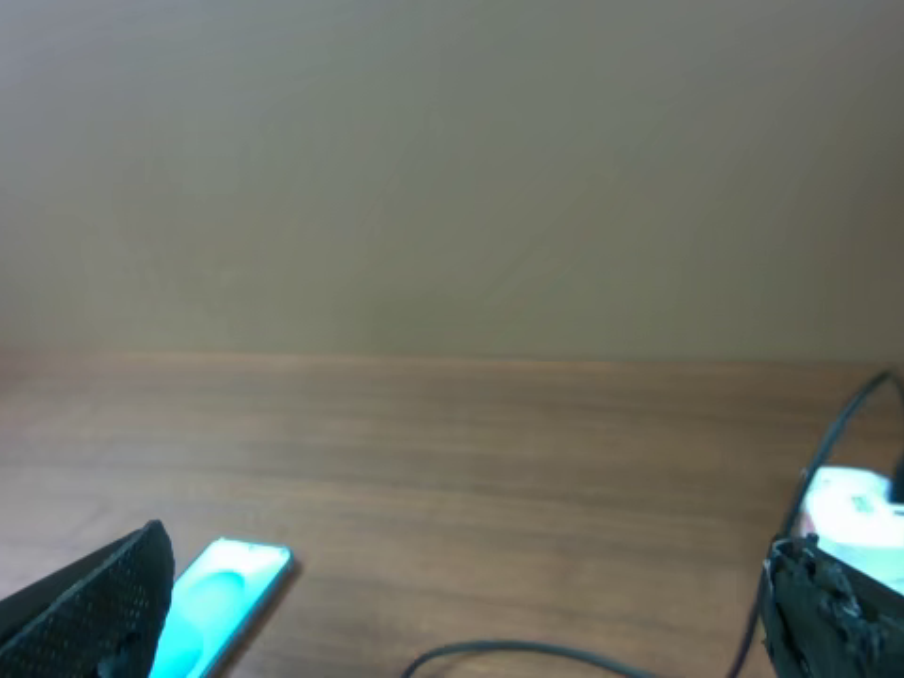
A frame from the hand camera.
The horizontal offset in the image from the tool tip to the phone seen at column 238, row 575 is 15.4 cm to the left.
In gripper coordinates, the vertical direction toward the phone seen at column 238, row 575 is down.
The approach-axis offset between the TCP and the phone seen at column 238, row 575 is 22.7 cm.
